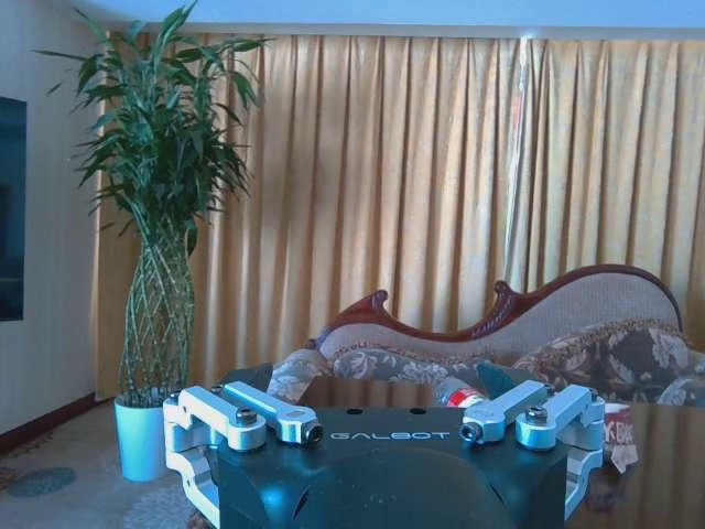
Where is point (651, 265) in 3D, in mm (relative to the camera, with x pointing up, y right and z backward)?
(31, 1684, -2439)

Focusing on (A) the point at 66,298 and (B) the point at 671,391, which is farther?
(A) the point at 66,298

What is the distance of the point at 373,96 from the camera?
2.56m

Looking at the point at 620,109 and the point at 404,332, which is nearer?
the point at 404,332

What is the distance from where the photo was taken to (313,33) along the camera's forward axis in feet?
8.40

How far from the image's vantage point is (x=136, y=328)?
194.7 cm

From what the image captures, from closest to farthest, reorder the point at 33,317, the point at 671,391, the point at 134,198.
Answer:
the point at 671,391 → the point at 134,198 → the point at 33,317

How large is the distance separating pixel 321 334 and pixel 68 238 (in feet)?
5.27

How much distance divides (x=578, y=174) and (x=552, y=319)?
1.04 metres

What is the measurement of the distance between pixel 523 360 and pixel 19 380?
2.45 meters

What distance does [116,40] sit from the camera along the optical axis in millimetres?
2366

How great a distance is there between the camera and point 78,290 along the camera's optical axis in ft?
8.42

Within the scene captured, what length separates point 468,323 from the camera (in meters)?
2.52

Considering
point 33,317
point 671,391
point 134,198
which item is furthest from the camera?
point 33,317

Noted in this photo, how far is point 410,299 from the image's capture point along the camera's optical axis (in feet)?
8.41

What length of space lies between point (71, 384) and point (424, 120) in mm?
2600

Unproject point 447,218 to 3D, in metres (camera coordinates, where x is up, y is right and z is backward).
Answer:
(0.301, 0.545, -2.531)

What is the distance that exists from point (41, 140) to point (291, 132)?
1309 mm

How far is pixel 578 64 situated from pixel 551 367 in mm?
1824

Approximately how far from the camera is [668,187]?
96.48 inches

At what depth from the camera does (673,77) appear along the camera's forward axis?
243.9 cm

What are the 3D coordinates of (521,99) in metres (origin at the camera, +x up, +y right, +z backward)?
(0.980, 0.960, -2.477)
